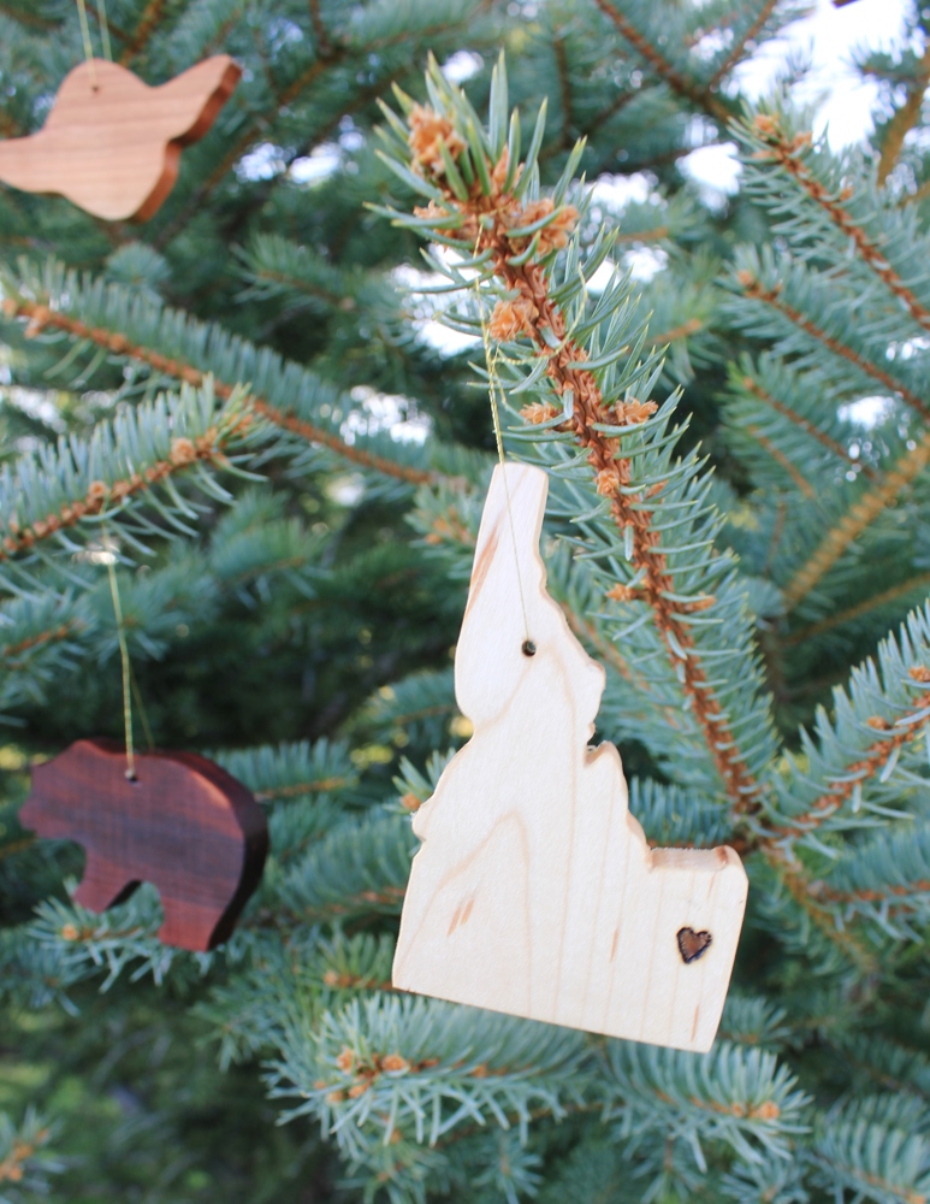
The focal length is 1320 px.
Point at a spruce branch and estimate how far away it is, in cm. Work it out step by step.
Pixel: (560, 356)
Opposite edges: (433, 74), (752, 808)
Size in pixels = √((752 - 433)² + (808 - 74)²) = 800 px
True size ≈ 12.2 cm
Distance from the camera = focal length × true size / size in pixels = 1320 × 12.2 / 800 = 20.1 cm
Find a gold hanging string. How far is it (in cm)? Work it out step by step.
Pixel: (501, 441)
Opposite edges: (479, 235), (529, 654)
Size in pixels = √((529 - 479)² + (654 - 235)²) = 422 px
True size ≈ 7.4 cm
Distance from the camera = focal length × true size / size in pixels = 1320 × 7.4 / 422 = 23.1 cm
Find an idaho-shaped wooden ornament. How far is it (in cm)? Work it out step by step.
Pixel: (552, 834)
Opposite edges: (495, 473), (605, 1032)
Size in pixels = √((605 - 495)² + (1032 - 473)²) = 570 px
True size ≈ 10.4 cm
Distance from the camera = focal length × true size / size in pixels = 1320 × 10.4 / 570 = 24.1 cm
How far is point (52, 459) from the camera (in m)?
0.297
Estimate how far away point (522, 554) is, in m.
0.242
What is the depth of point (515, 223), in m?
0.194
